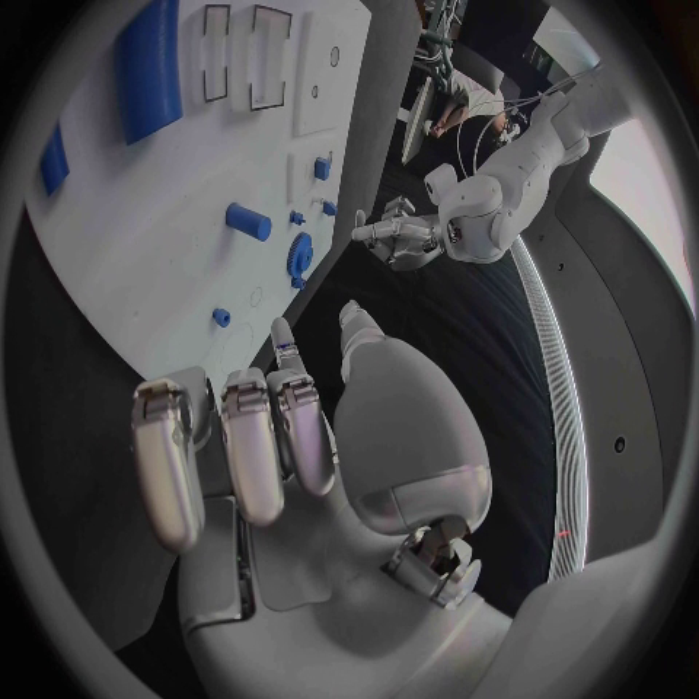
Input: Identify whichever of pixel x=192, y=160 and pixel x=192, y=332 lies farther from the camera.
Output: Pixel x=192, y=332
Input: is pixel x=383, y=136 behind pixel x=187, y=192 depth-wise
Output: Yes
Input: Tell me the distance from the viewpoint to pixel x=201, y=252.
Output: 11.9cm
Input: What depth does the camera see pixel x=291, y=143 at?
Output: 16.4cm
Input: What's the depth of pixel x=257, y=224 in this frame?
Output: 12.3cm
